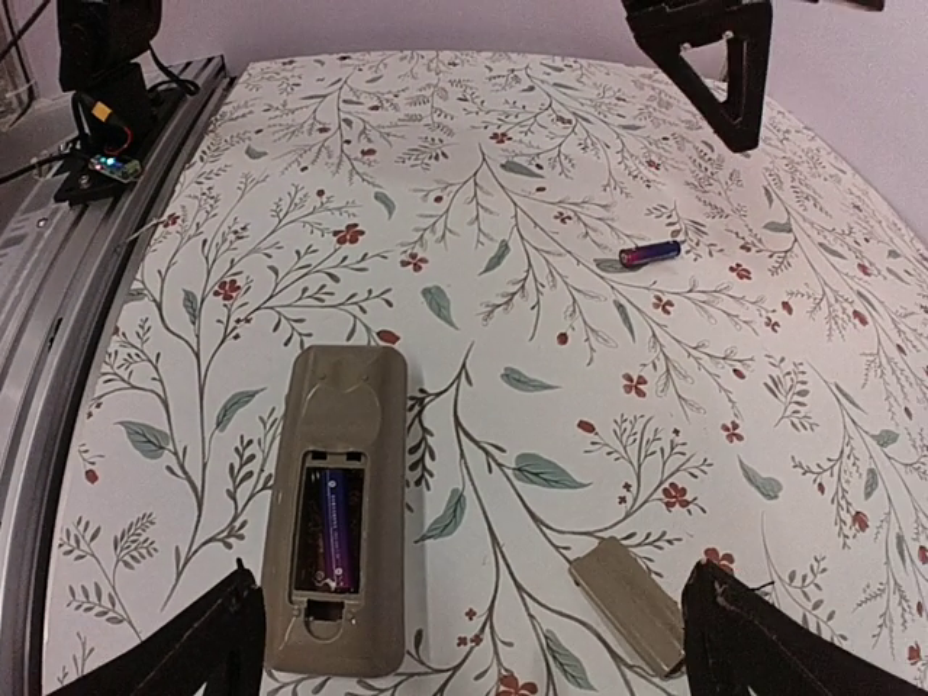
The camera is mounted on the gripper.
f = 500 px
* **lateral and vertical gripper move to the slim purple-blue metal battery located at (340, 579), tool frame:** 4.2 cm to the left and 4.2 cm down
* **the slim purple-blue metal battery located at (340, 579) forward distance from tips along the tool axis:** 3.6 cm
